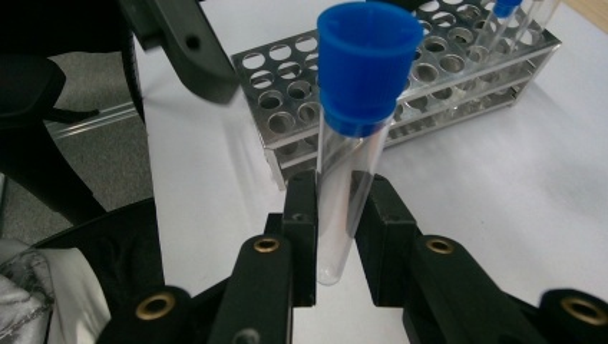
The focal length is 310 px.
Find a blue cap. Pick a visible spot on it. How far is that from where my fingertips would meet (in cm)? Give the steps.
Where the fingertips would meet: at (328, 196), depth ≈ 11.2 cm
Blue cap: at (370, 32), depth ≈ 4.4 cm
Ahead = object depth − fingertip depth = 4.4 − 11.2 = -6.8 cm
Right of the fingertips ≈ 0.1 cm
Down from the fingertips ≈ -2.8 cm
Straight-line distance = √(ahead² + right² + down²) = √((-6.8)² + 0.1² + (-2.8)²) = 7.4 cm
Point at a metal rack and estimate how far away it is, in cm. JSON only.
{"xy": [452, 102], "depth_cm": 26.1}
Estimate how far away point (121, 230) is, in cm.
40.4
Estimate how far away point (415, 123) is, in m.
0.28
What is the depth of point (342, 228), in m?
0.08
